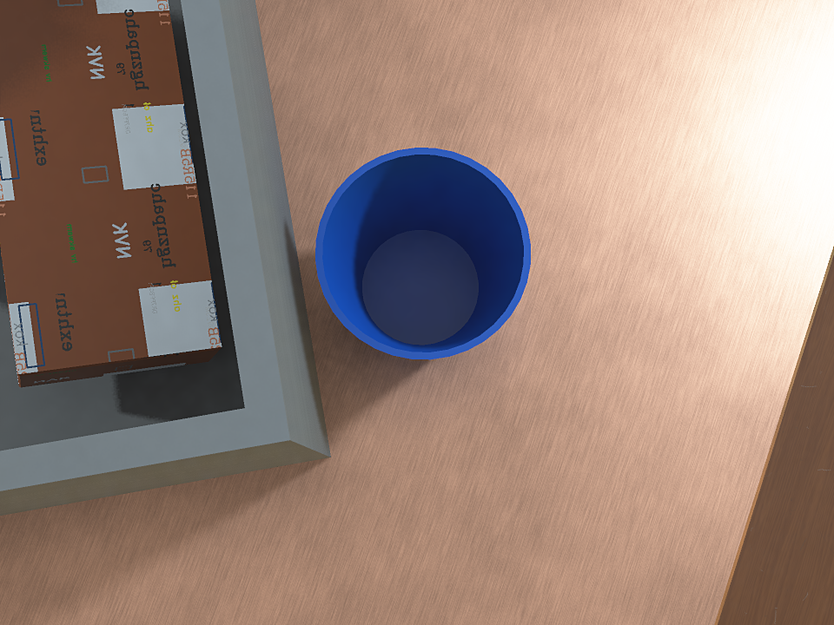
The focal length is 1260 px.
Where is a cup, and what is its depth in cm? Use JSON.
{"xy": [423, 253], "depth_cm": 61.6}
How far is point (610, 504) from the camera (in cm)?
60.4
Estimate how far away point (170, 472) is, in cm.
46.5
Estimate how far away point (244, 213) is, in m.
0.398
